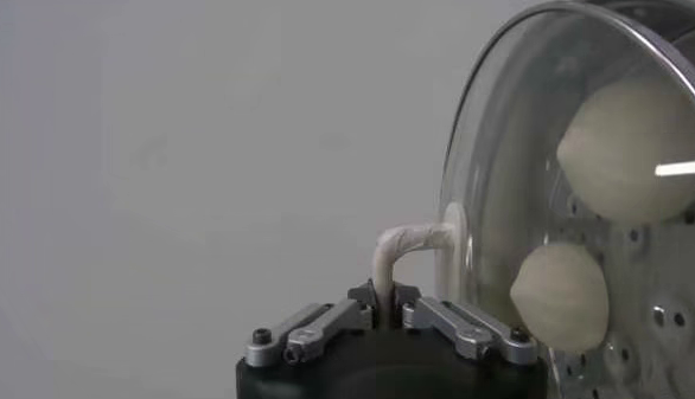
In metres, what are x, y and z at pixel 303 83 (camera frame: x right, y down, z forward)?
(-0.063, -0.165, 0.557)

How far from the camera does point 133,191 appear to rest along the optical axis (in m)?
0.539

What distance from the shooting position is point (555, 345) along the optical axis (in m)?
0.253

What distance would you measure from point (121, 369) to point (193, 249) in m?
0.192

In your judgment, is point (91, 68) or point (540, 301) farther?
point (91, 68)

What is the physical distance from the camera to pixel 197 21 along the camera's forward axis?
0.540 meters

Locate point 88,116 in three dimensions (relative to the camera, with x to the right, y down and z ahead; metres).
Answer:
(-0.351, -0.112, 0.534)

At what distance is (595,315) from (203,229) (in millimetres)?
473

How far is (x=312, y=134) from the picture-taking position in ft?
1.838

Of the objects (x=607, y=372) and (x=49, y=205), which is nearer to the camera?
(x=607, y=372)

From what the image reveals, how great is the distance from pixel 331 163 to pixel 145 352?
366 mm

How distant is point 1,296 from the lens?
21.03 inches

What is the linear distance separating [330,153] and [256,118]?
0.114 metres

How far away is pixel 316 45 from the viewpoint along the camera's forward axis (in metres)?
0.554

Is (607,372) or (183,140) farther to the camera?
(183,140)

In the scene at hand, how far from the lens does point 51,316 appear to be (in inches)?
21.16

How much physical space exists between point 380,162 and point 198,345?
36.1 centimetres

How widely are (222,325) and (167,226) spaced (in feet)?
0.511

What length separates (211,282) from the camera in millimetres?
547

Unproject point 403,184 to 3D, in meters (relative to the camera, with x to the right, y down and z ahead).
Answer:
(0.082, -0.022, 0.568)

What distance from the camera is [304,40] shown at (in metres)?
0.553
